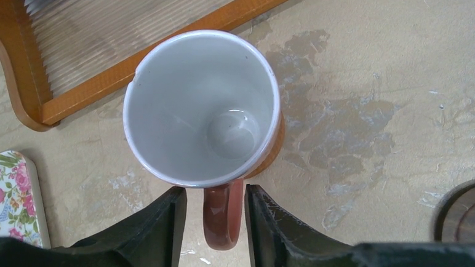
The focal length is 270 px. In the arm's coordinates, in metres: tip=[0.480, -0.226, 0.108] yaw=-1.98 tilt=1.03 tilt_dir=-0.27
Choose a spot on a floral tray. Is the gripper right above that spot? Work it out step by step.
Floral tray: pixel (4, 206)
Spot straight below the gripper: (216, 190)
Gap right in the image ≈ -0.254 m
Gap up in the image ≈ -0.017 m
Image right, in the arm's axes = (cos(yaw), sin(yaw)) = (cos(-1.98), sin(-1.98)) = (-0.398, -0.917)
Image up, in the arm's axes = (-sin(yaw), cos(yaw)) = (0.917, -0.398)
Move = gap right · image right + gap up · image up = -0.254 · (-0.398, -0.917) + (-0.017) · (0.917, -0.398) = (0.086, 0.240) m
Goal = tip + move = (0.480, -0.226) + (0.086, 0.240) = (0.566, 0.014) m
Distance to move = √(0.086² + 0.240²) = 0.255 m
Lined up (within 0.02 m)? 0.255 ≥ 0.02, so no
